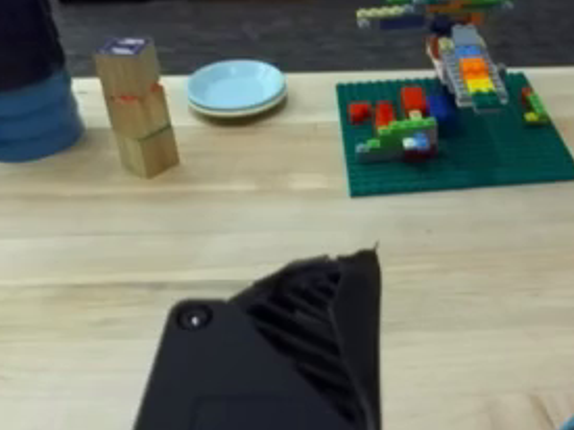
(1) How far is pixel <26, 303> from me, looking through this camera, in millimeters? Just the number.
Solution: 451
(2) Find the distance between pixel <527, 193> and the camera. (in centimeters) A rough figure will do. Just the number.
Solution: 49
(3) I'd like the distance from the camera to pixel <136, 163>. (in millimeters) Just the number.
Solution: 545
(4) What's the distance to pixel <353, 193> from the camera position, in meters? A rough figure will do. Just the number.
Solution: 0.51
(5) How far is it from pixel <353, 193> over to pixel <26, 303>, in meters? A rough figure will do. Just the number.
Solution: 0.21
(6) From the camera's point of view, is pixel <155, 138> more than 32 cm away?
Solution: yes
